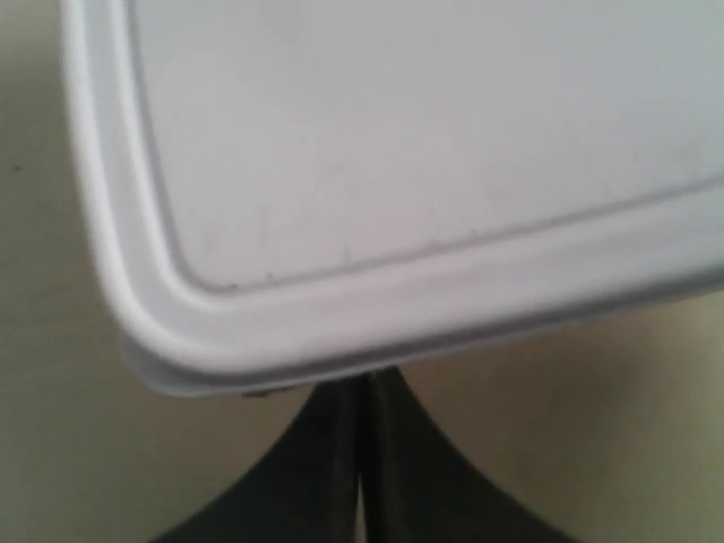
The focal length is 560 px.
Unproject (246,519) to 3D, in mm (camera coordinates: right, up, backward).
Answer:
(-12, -30, -61)

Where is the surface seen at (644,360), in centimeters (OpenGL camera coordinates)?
(7.4, -3.0, -14.7)

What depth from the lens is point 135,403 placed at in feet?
0.524

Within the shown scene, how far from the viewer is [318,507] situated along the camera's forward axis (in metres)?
0.065

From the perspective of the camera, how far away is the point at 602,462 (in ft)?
0.468

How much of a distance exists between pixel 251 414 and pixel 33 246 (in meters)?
0.087

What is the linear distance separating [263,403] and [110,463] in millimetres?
46

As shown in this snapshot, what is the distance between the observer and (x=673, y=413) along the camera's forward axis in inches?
5.65

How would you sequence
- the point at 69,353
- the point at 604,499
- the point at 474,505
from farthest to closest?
the point at 69,353, the point at 604,499, the point at 474,505

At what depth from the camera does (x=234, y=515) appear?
62mm

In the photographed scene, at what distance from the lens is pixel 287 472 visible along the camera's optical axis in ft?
0.239

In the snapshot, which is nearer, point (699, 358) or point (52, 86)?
point (699, 358)

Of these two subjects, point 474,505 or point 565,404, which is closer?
point 474,505

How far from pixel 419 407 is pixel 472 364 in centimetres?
6.3

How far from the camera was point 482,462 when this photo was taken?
0.146 meters

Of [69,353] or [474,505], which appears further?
[69,353]

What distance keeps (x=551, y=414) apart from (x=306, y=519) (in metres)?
0.103

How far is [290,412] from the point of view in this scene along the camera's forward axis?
0.154m

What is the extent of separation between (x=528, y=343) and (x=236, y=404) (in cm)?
8.2

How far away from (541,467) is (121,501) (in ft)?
0.370

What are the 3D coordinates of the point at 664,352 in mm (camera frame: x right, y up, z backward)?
(80, -28, -147)

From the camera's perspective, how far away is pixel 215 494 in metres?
0.152

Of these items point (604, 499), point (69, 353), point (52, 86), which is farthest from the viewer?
point (52, 86)
